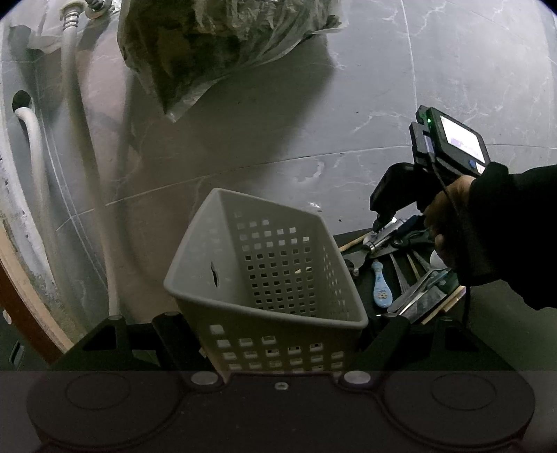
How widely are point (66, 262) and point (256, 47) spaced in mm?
425

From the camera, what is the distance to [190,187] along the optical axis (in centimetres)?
37.3

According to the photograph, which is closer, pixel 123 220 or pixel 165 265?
pixel 123 220

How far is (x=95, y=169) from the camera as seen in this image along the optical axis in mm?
282

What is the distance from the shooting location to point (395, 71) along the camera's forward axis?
12.89 inches

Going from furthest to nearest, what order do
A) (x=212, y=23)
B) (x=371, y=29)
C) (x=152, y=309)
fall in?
(x=152, y=309) > (x=371, y=29) > (x=212, y=23)

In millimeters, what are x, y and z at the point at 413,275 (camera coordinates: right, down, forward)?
(181, 51, 325)

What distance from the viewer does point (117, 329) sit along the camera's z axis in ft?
0.27

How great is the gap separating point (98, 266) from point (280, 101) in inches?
16.90

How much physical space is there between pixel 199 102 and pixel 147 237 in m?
0.23

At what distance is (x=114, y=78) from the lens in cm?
26.8

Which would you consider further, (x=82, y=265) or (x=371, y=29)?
(x=82, y=265)

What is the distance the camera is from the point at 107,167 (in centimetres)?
33.1

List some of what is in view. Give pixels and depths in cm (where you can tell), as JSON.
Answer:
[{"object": "crumpled plastic bag", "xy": [216, 45], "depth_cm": 17.4}, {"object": "dark sleeve", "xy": [504, 227]}, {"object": "white perforated basket", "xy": [271, 265], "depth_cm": 21.4}, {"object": "blue-handled utensil", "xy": [383, 289], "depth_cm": 30.8}]

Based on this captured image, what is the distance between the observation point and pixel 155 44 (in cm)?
14.9

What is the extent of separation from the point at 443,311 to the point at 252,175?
0.32m

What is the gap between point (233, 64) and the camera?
0.20 m

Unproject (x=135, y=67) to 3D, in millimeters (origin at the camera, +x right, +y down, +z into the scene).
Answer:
(-129, -150, 165)
